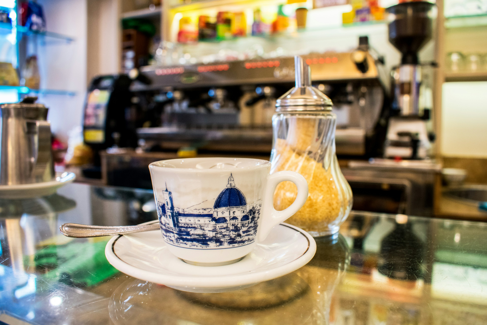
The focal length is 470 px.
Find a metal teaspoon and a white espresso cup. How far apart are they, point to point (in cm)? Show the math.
Metal teaspoon: at (102, 229), depth: about 35.6 cm
White espresso cup: at (219, 206), depth: about 32.0 cm
Gap in the image plane: about 9.3 cm
Depth gap = 35.6 - 32.0 = 3.6 cm
Straight-line distance = sqrt(gap in the image plane^2 + depth gap^2) = sqrt(9.3^2 + 3.6^2) = 10.0 cm
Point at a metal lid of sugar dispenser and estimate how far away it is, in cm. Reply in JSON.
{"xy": [303, 92], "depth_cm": 41.9}
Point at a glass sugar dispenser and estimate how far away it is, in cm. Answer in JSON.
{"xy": [309, 157], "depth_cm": 42.9}
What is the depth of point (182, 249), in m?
0.329
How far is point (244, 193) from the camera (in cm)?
32.6
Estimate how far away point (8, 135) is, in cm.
55.4
